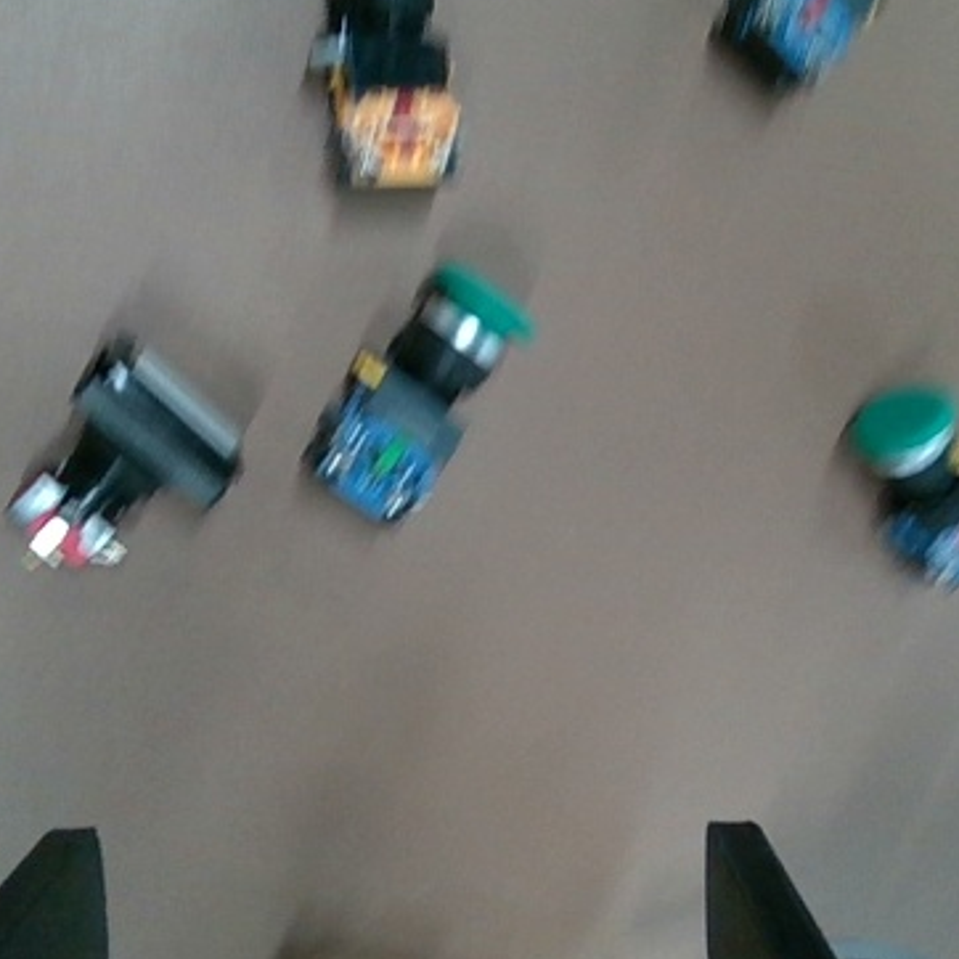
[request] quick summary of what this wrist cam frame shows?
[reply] A blurry view down onto a brownish-grey surface with several push-button-style electrical parts spread out and two dark gripper fingers at the bottom edge.
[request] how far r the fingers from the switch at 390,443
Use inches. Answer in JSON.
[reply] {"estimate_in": 6.5}
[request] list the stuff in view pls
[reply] Two blue parts with green caps, a part with an orange end, a black part with a red and white end, a partly cut-off blue part, and two dark gripper fingers.
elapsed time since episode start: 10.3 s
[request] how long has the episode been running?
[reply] It has been running for 10.3 s.
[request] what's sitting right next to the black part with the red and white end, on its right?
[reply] A blue-bodied part with a green round cap is just to its right.
